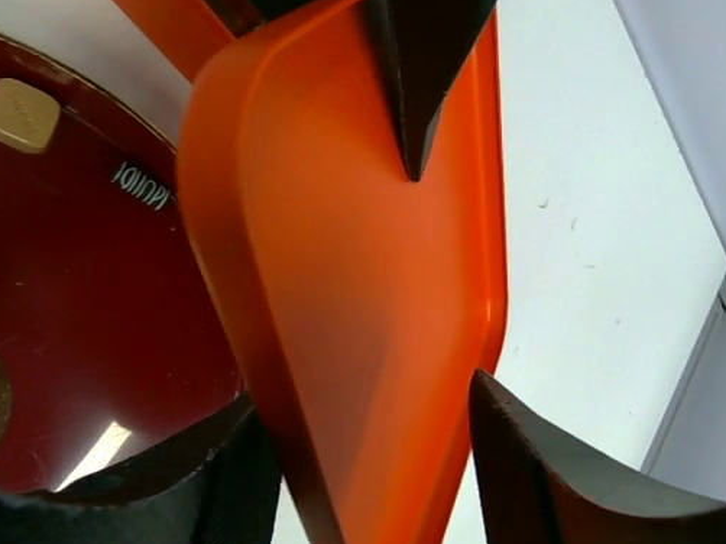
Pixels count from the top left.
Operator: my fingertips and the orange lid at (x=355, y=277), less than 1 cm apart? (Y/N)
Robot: N.
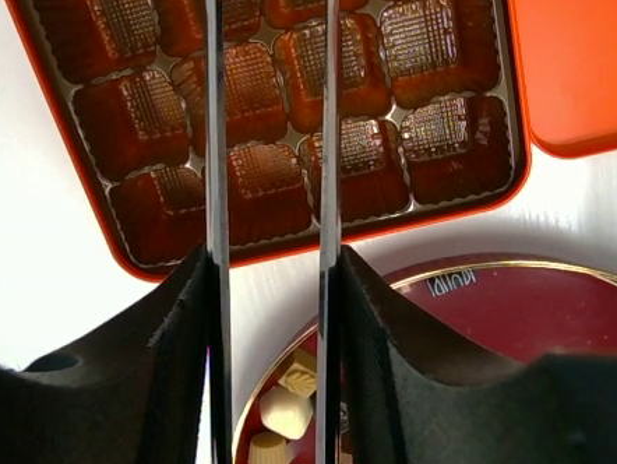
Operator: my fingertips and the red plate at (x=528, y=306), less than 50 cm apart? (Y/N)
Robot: Y.
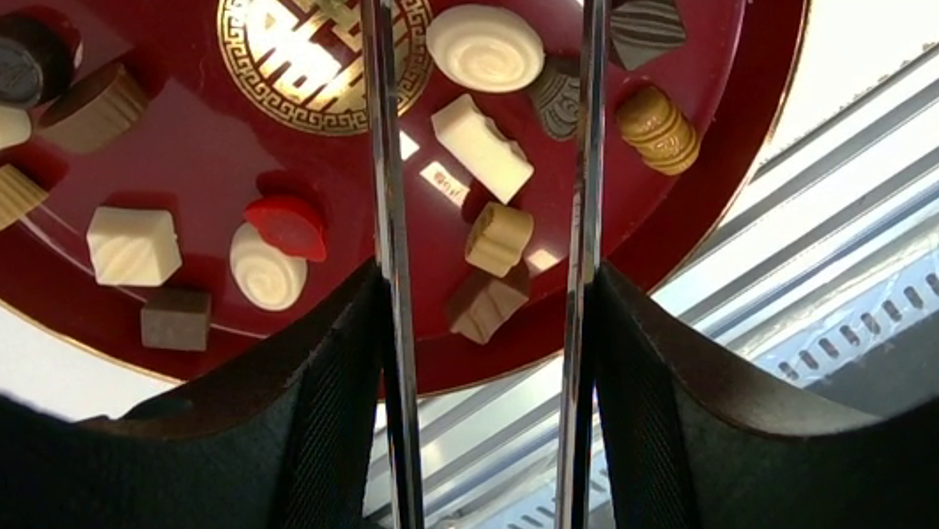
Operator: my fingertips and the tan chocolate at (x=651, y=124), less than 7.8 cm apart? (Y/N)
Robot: N.
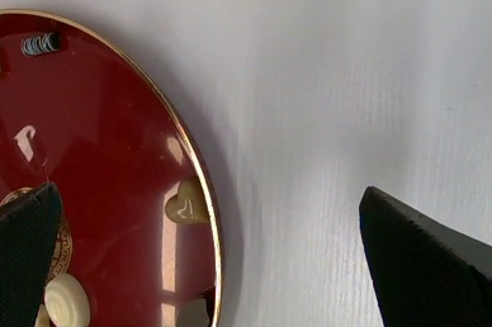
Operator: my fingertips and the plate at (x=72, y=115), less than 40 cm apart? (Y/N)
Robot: Y.
